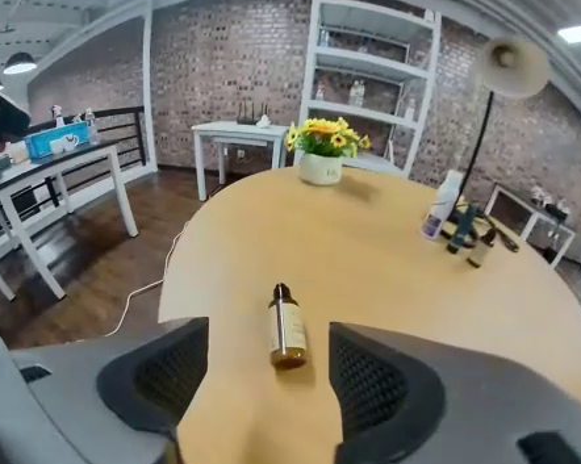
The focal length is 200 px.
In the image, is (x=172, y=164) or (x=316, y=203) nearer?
(x=316, y=203)

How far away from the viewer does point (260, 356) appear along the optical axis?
15.9cm

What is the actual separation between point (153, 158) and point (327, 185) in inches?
118.58

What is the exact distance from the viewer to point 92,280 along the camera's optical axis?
899 mm

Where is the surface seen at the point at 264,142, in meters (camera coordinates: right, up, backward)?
(-0.209, 0.759, -1.573)

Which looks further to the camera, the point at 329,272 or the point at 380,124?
the point at 380,124

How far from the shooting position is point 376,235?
358 mm

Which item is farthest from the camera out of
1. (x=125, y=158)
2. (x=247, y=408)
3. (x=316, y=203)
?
(x=125, y=158)

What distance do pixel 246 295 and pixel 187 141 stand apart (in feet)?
9.448

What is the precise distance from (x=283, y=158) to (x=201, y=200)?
959 mm

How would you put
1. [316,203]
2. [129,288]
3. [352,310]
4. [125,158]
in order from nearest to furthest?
1. [352,310]
2. [316,203]
3. [129,288]
4. [125,158]

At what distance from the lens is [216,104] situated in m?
2.074

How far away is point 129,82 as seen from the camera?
1.902 metres

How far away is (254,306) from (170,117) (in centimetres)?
307.3

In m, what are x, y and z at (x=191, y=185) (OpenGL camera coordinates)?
(-1.224, 0.570, -2.225)

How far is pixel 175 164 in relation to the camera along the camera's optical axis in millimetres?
2581

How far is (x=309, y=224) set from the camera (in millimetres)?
363

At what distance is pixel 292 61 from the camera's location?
1716mm

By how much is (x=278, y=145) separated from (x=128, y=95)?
107.48 inches

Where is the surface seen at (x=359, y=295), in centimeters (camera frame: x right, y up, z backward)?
(8.6, -7.8, -23.7)

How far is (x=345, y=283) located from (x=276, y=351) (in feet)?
0.449

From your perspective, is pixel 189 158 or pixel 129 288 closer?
pixel 129 288

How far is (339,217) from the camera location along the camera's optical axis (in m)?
0.400
